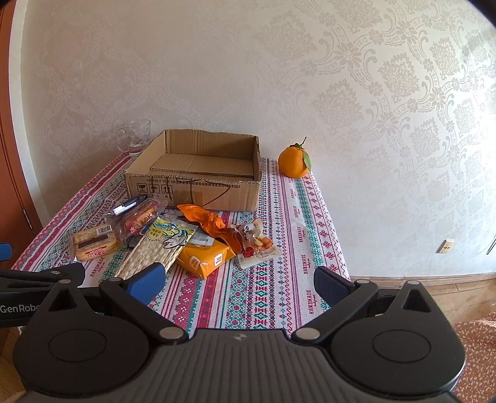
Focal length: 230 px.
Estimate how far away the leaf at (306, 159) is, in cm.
59.3
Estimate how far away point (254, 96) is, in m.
0.559
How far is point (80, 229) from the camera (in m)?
0.351
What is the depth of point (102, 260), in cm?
30.5
